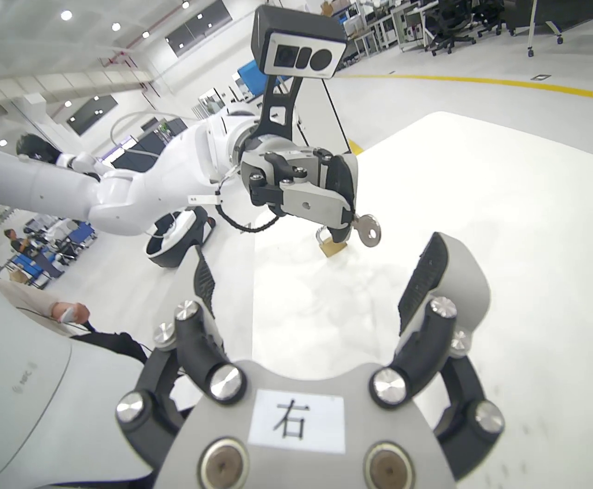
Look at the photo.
closer to viewer pixel column 386, row 119 vs pixel column 474, row 337 - Pixel column 474, row 337
closer to viewer pixel column 139, row 272 vs pixel column 310, row 17 - Pixel column 310, row 17
closer to viewer pixel column 299, row 358 vs pixel column 360, row 44 - Pixel column 299, row 358
pixel column 453, row 231 camera range - 12.5 inches
pixel column 474, row 337 / pixel column 386, row 119 distance - 111.1 inches
